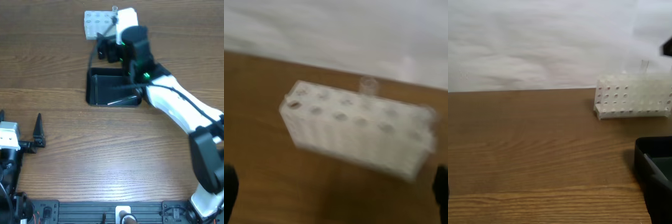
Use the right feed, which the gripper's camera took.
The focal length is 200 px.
<question>How far from the tips of my gripper is the rack at (635, 98)?</question>
<answer>That's about 43.2 centimeters.</answer>
